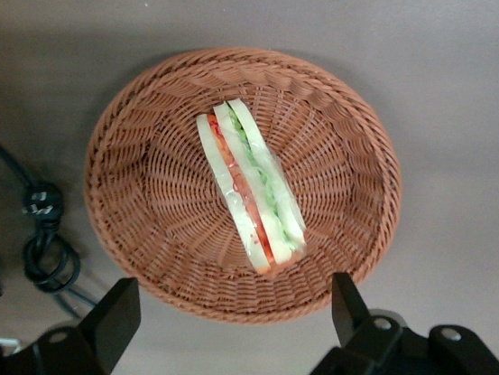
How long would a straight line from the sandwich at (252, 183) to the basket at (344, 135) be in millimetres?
Approx. 108 mm
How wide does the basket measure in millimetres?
Approx. 288 mm
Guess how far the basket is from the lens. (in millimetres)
Approx. 336 mm
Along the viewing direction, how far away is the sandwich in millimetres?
Approx. 281 mm
